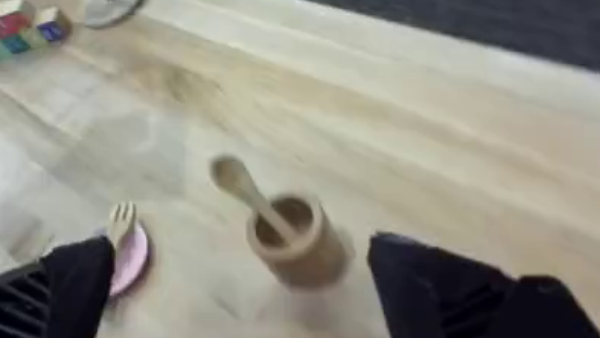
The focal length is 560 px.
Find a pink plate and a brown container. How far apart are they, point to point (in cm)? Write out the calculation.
Pink plate: pixel (134, 251), depth ≈ 50.0 cm
Brown container: pixel (308, 262), depth ≈ 39.2 cm
Difference in the image plane ≈ 14.2 cm
Depth difference = 50.0 − 39.2 = 10.8 cm
Distance = √(difference in the image plane² + depth difference²) = √(14.2² + 10.8²) = 17.8 cm
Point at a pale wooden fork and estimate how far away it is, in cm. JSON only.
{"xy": [121, 223], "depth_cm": 51.2}
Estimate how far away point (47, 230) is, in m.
0.570
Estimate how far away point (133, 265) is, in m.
0.492
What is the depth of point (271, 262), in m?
0.393
